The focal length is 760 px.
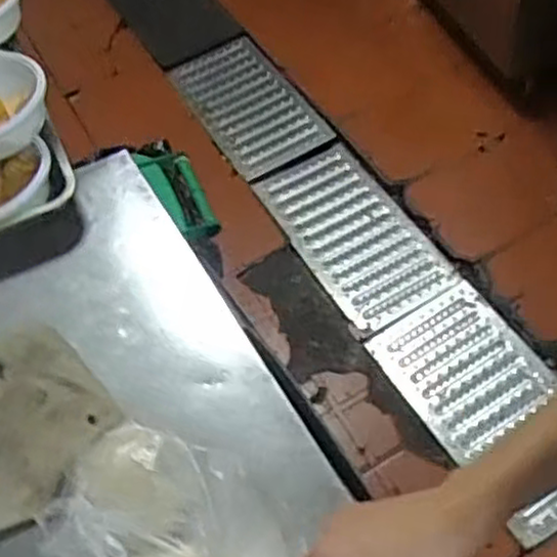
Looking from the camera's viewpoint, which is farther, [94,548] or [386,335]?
[386,335]

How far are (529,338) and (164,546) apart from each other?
124.7cm

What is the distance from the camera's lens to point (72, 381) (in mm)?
799

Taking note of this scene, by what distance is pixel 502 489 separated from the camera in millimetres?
453

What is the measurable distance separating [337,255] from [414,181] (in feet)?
1.035

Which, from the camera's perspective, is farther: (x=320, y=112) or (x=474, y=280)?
(x=320, y=112)

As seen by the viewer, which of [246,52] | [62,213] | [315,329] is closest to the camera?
[62,213]

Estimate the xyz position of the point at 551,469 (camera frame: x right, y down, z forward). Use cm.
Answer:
(16.7, 11.7, 45.7)

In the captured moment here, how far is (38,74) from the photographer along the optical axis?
40.08 inches

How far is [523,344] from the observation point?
66.05 inches

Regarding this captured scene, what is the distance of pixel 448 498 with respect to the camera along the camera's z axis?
472 millimetres

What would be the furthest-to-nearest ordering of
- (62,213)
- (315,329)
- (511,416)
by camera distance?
(315,329)
(511,416)
(62,213)

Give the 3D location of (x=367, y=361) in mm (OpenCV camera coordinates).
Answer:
(203, 190, 1724)

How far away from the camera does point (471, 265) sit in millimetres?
1793

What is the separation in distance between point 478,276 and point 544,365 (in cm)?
24.5

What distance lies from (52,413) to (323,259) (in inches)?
46.38

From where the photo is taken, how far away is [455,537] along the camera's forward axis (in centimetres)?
45.0

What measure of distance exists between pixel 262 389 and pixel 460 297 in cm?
105.2

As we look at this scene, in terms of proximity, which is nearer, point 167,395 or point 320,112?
point 167,395

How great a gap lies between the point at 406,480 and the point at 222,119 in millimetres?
1236

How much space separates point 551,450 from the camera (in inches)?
17.93

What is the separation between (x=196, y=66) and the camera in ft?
7.943

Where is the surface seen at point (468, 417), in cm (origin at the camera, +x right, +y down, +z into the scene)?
(41.2, 30.0, 162.5)
